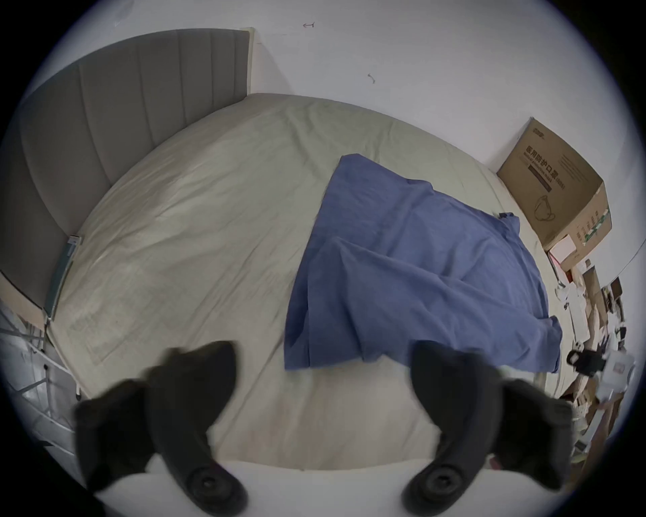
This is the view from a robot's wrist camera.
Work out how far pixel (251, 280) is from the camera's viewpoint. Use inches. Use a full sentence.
The range from the camera to pixel (251, 280) is 7.7 in.
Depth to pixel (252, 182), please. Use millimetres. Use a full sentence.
Pixel (252, 182) has a depth from the camera of 278 mm.
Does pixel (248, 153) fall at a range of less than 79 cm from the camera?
Yes
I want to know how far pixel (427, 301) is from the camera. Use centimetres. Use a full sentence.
Relative to the camera, pixel (427, 301) sits at a depth of 21.5 cm.
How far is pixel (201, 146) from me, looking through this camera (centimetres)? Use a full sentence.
Pixel (201, 146) is at a depth of 32.9 cm.
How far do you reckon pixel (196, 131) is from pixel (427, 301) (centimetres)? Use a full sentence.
The distance separating pixel (196, 131) and pixel (427, 301) is roughly 65.0 cm.
